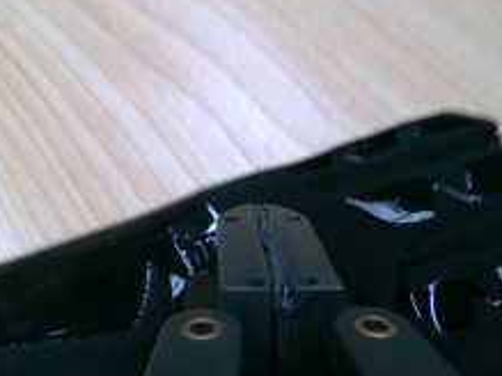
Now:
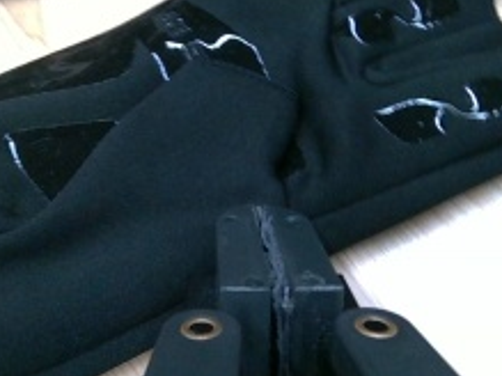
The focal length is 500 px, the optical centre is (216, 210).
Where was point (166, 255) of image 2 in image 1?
out of view
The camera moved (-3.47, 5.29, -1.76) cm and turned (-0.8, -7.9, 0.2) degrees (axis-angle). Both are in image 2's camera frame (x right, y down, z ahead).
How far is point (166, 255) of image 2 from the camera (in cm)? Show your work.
Match in image 1: out of view, so can't triangulate
Depth by eye ≈ 10.9 cm
